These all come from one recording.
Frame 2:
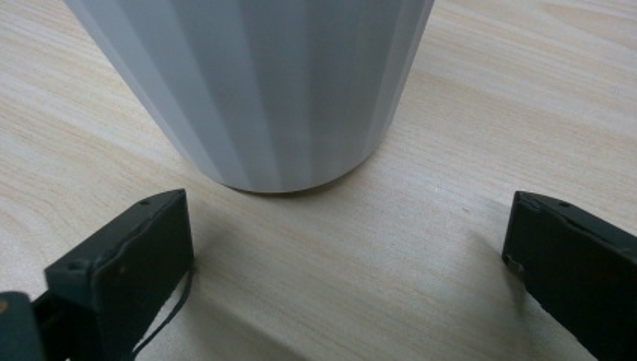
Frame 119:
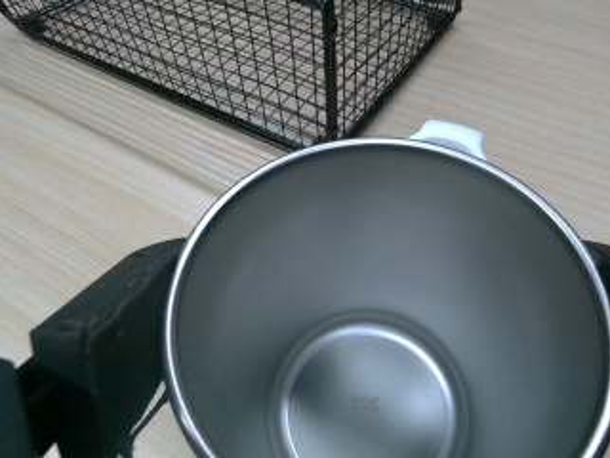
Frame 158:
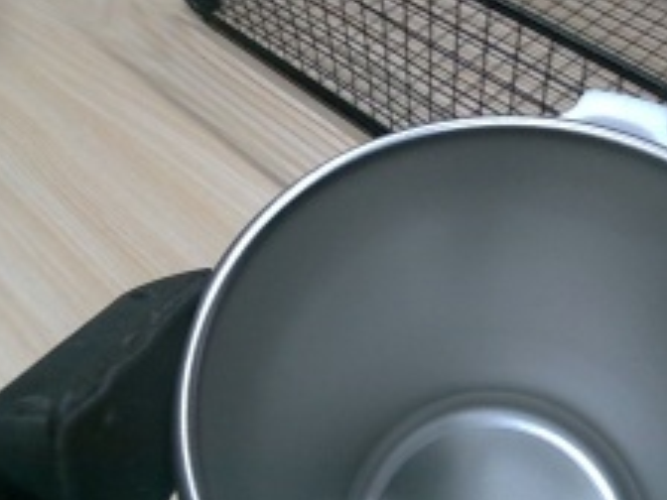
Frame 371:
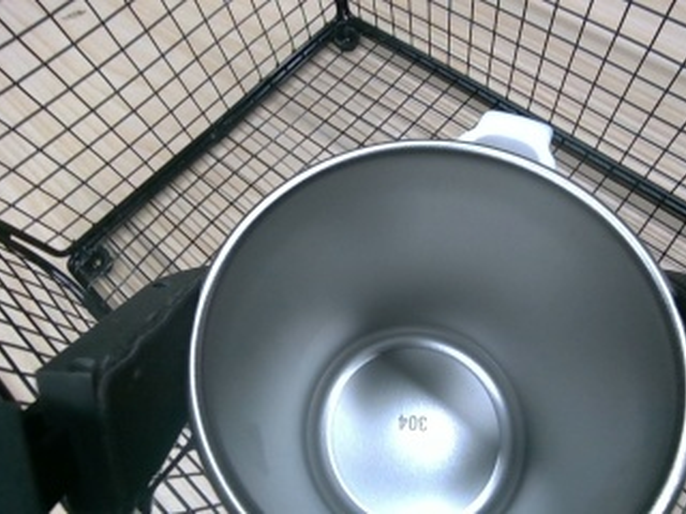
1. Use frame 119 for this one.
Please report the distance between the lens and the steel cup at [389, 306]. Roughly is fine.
10 cm
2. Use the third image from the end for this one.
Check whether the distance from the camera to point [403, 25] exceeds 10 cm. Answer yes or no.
yes
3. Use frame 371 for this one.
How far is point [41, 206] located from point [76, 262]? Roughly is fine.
5 cm
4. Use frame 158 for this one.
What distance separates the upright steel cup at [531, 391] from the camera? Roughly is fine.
10 cm
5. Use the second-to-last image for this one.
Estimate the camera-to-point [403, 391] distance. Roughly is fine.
10 cm
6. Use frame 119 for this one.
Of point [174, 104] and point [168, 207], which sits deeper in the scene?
point [174, 104]
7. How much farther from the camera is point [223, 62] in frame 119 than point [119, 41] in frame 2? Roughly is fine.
27 cm
